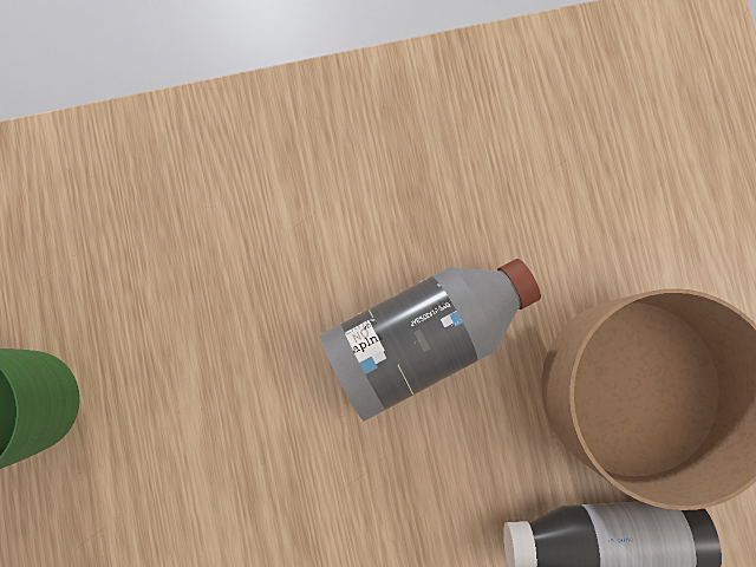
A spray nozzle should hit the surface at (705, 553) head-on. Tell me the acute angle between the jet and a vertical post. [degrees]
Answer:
approx. 1°
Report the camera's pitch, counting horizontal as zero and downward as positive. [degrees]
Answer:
approx. 85°
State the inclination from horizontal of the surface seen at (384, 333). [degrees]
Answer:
approx. 23°
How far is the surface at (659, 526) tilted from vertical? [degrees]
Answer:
approx. 50°
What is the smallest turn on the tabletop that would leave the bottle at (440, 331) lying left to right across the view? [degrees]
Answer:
approx. 28°
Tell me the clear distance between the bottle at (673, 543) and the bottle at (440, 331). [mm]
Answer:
approx. 98mm
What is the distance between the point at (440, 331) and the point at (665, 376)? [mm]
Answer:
approx. 167mm
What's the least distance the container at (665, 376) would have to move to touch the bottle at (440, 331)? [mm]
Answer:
approx. 28mm
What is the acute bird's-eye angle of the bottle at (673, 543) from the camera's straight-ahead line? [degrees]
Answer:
approx. 87°
